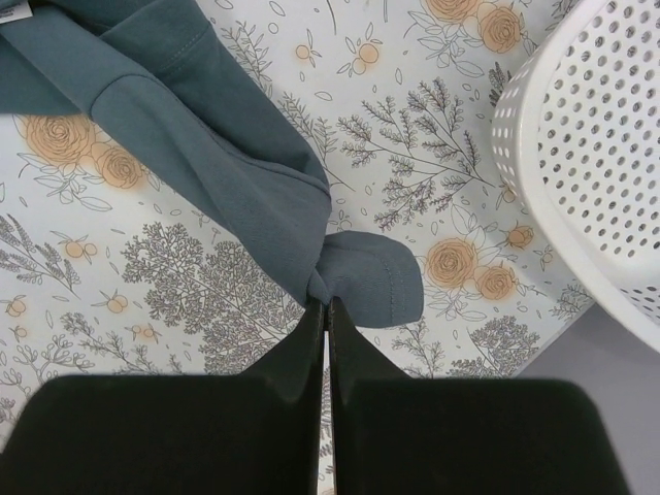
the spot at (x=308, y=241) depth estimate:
16.9 cm
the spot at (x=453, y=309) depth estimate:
31.3 cm
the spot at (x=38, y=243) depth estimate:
27.2 cm
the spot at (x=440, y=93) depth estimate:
26.9 cm
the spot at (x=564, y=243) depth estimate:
21.0 cm
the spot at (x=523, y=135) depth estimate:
19.4 cm
